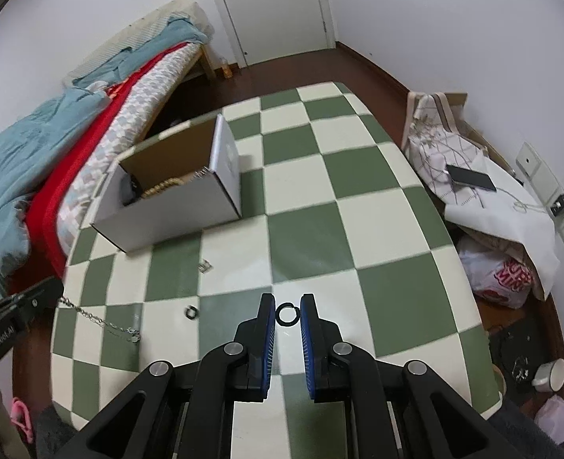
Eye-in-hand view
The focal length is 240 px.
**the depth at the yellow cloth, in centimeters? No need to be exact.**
No yellow cloth visible

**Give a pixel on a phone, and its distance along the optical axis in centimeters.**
(471, 178), 49 centimetres

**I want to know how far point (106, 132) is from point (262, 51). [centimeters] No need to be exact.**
183

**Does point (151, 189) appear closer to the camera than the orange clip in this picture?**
Can't see any orange clip

